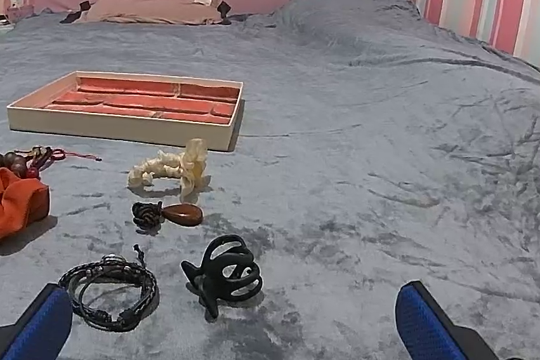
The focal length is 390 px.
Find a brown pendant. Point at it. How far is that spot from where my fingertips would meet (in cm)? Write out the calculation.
Where the fingertips would meet: at (234, 285), depth ≈ 12.9 cm
Brown pendant: at (186, 215), depth ≈ 35.7 cm
Ahead = object depth − fingertip depth = 35.7 − 12.9 = 22.8 cm
Right of the fingertips ≈ -4.2 cm
Down from the fingertips ≈ -0.1 cm
Straight-line distance = √(ahead² + right² + down²) = √(22.8² + (-4.2)² + (-0.1)²) = 23.2 cm
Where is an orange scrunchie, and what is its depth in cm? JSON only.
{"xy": [2, 200], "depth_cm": 29.2}
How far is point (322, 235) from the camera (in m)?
0.360
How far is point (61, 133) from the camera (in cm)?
50.9
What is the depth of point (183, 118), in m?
0.599
